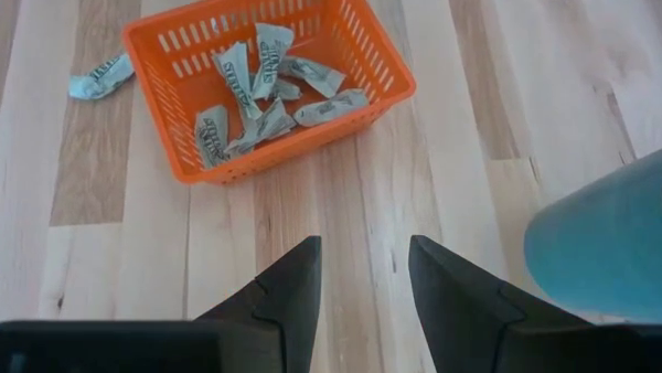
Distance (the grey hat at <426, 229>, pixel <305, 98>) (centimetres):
Not in frame
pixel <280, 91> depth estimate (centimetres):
26.3
